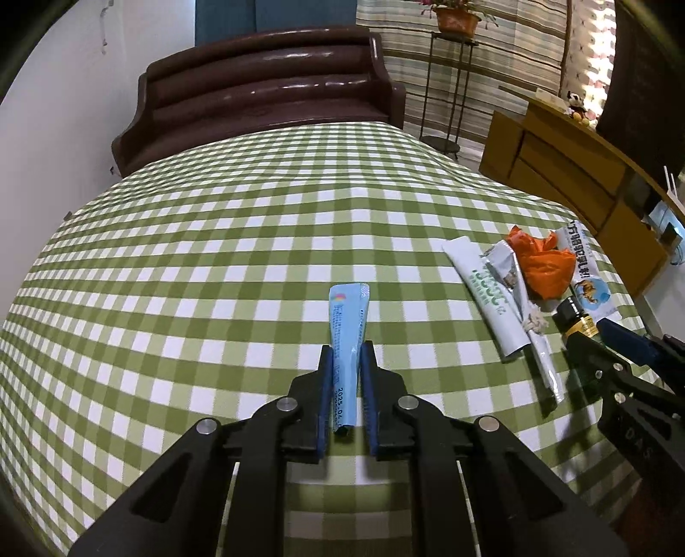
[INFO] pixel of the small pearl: Not visible
